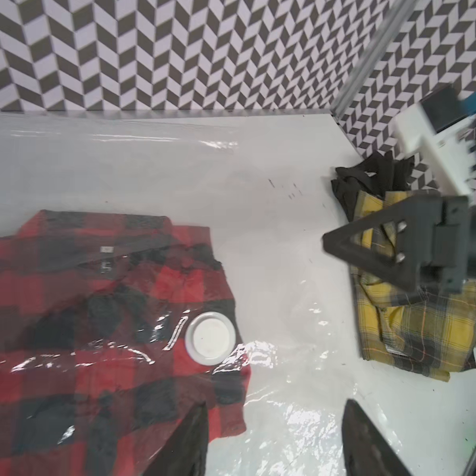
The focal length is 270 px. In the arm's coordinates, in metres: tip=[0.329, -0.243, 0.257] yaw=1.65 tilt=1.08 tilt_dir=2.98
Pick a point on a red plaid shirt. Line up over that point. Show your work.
Red plaid shirt: at (34, 369)
Where the gripper would land: (163, 414)
Offset right in the image ~ -0.114 m
Offset up in the image ~ 0.030 m
Image right, in the arm's axes = (cos(yaw), sin(yaw)) = (cos(1.65), sin(1.65)) = (-0.079, 0.997)
Image up, in the arm's axes = (-sin(yaw), cos(yaw)) = (-0.997, -0.079)
Move = offset right * image right + offset up * image up = -0.114 * (-0.079, 0.997) + 0.030 * (-0.997, -0.079) = (-0.021, -0.116) m
Goal = tip + move = (0.329, -0.243) + (-0.021, -0.116) = (0.308, -0.359) m
Distance to move = sqrt((-0.021)**2 + (-0.116)**2) = 0.118 m
Lined up before moving (within 0.02 m)? 0.118 >= 0.02, so no
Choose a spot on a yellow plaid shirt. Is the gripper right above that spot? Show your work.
Yellow plaid shirt: at (420, 328)
Where the gripper would land: (163, 414)
Offset right in the image ~ 0.380 m
Offset up in the image ~ 0.115 m
Image right, in the arm's axes = (cos(yaw), sin(yaw)) = (cos(1.65), sin(1.65)) = (-0.079, 0.997)
Image up, in the arm's axes = (-sin(yaw), cos(yaw)) = (-0.997, -0.079)
Move = offset right * image right + offset up * image up = 0.380 * (-0.079, 0.997) + 0.115 * (-0.997, -0.079) = (-0.145, 0.370) m
Goal = tip + move = (0.329, -0.243) + (-0.145, 0.370) = (0.184, 0.127) m
Distance to move = sqrt((-0.145)**2 + 0.370**2) = 0.397 m
Lined up (within 0.02 m)? 0.397 >= 0.02, so no
